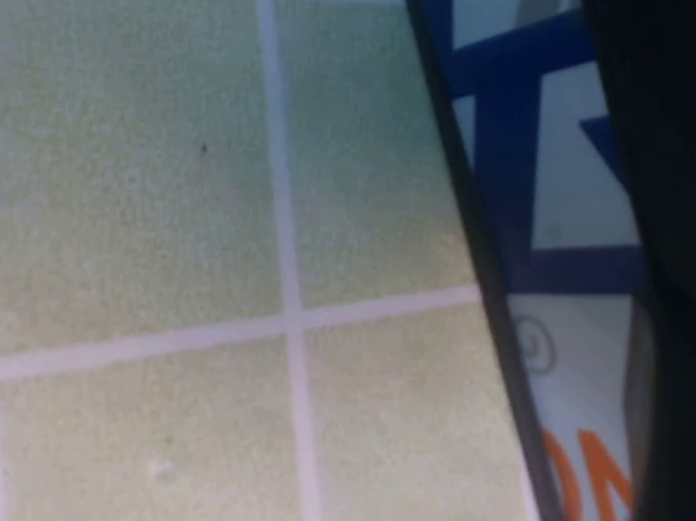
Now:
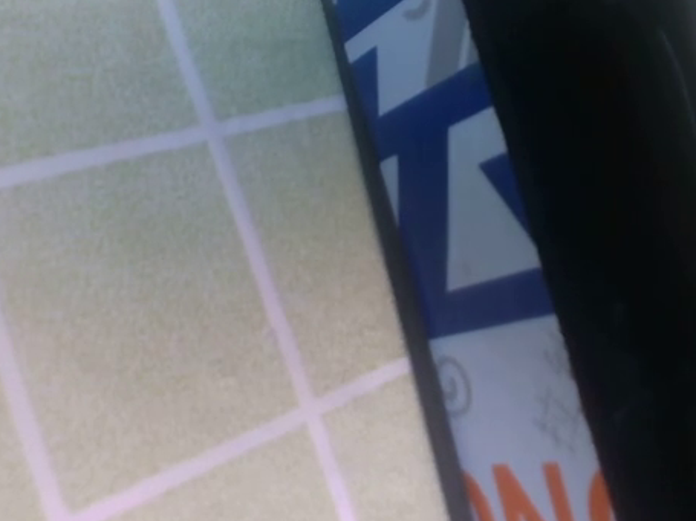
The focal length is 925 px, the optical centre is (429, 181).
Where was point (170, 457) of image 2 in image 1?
[389, 288]
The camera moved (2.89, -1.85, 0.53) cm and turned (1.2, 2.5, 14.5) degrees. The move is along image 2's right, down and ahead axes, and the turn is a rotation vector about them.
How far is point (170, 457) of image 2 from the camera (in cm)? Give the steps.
In image 1: (389, 288)
Lens distortion: small
With the camera's turn undone = (389, 288) rotated by (-1.2, -2.5, -14.5) degrees = (379, 319)
Disparity in x = 379 - 170 = 209 px
Pixels from centre = 379 - 429 = -50 px
Depth = (focal length · move right - pixels from centre · move ahead) / disparity = (925 · 2.89 - (-50) · 0.53) / 209 = (2673.25 - (-26.5)) / 209 = 2699.75 / 209 = 12.9 cm
